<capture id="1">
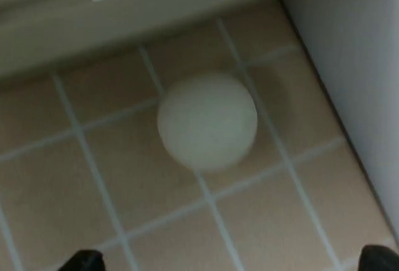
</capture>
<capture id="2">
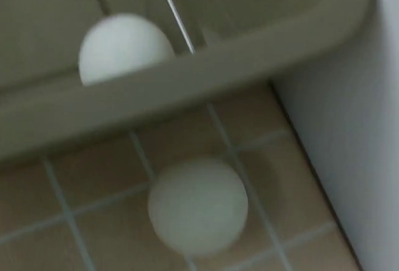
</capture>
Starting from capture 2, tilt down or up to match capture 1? Down.
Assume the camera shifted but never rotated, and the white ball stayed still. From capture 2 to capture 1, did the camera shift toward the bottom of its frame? Yes.
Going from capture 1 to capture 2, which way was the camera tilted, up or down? Up.
